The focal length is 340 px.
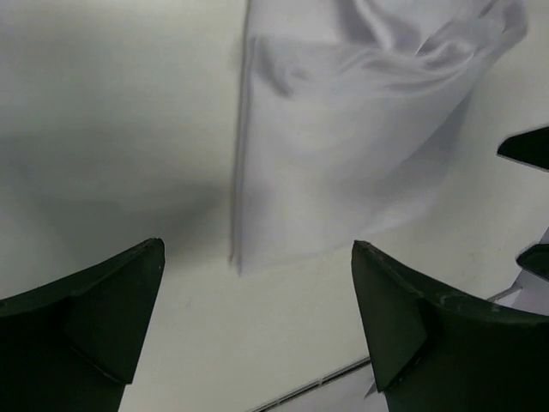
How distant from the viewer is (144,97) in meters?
0.170

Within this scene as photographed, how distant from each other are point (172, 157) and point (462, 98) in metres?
0.257

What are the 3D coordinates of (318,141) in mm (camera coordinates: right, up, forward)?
(36, 48, 239)

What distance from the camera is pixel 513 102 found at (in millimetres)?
336

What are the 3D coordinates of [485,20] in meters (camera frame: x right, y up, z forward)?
(0.169, 0.147, 0.259)

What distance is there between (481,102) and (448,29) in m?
0.099

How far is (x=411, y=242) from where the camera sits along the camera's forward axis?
0.376 metres

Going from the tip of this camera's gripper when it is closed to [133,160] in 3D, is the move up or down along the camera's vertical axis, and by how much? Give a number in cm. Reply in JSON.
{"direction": "up", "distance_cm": 4.3}

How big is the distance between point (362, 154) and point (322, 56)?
3.50 inches

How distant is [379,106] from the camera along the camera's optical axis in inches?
9.86

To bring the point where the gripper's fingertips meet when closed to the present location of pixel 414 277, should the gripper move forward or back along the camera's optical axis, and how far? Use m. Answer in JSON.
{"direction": "back", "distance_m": 0.051}

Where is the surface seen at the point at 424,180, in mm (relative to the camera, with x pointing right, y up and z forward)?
(153, 28, 328)

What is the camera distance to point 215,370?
1.042 ft

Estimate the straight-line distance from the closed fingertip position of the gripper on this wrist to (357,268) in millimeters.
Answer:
44

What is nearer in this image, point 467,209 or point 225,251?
point 225,251

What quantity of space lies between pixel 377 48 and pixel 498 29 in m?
0.131

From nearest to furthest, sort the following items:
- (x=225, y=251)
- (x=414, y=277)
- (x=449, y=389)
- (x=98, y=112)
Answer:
(x=449, y=389), (x=414, y=277), (x=98, y=112), (x=225, y=251)

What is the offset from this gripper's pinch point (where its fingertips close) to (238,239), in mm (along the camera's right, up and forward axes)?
(-17, -6, 100)

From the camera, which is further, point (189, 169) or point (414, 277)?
point (189, 169)

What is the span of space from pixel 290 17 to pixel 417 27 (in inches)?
4.09

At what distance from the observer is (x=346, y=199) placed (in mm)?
286

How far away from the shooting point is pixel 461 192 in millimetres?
376

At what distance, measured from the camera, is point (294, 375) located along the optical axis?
400mm

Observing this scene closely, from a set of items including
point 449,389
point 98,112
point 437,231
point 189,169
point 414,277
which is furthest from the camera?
point 437,231

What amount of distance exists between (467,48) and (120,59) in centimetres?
26.0

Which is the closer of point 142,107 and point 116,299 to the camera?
point 116,299

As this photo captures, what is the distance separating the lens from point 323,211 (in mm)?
279
